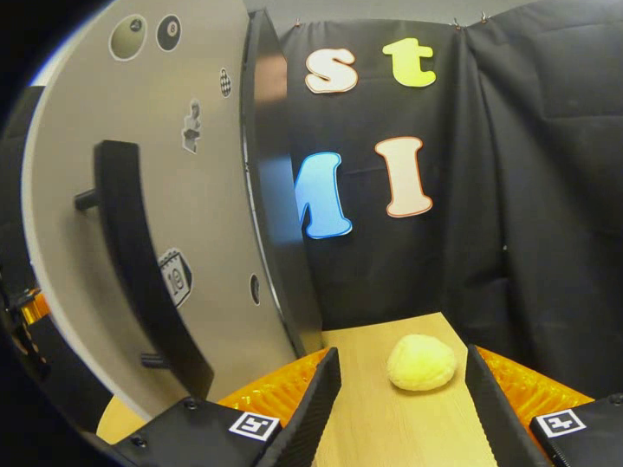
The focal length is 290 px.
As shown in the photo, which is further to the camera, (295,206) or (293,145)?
(293,145)

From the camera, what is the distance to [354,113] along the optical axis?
2.824 ft

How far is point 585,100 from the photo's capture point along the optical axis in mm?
373

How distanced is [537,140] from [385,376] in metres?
0.879

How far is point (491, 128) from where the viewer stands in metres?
0.726

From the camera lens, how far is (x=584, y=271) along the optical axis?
1.547 ft

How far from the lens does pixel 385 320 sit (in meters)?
0.935

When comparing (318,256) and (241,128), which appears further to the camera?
(318,256)

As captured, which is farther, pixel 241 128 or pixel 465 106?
pixel 465 106

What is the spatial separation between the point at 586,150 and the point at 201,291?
857 millimetres

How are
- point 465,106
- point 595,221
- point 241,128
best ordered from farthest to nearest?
point 465,106
point 595,221
point 241,128

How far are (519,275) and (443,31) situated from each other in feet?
3.853

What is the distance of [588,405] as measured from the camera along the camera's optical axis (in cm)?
3.7

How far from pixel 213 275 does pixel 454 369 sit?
0.563 metres

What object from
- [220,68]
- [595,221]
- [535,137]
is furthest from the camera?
[535,137]

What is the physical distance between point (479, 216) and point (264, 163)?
738mm

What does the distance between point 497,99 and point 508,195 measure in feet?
1.299

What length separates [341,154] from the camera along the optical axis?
2.870 ft

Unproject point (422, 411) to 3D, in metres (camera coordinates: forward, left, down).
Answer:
(0.443, -0.198, 0.436)

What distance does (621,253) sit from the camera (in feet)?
1.168

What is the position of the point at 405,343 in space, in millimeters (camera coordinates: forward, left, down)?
(582, -207, 298)

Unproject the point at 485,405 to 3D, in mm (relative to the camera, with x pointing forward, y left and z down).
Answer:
(79, -66, 84)

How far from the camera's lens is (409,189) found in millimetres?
871
